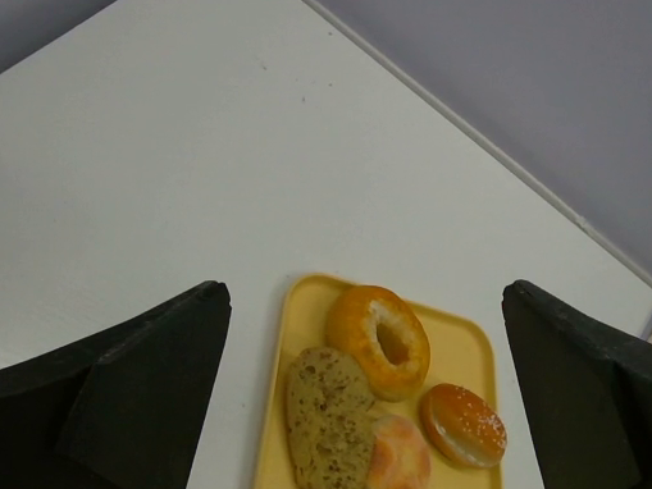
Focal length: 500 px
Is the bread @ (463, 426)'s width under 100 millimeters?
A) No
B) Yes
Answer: B
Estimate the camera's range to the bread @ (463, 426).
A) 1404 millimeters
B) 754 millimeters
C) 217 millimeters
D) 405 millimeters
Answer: D
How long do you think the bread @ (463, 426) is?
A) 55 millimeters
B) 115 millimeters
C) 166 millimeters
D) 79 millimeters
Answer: D
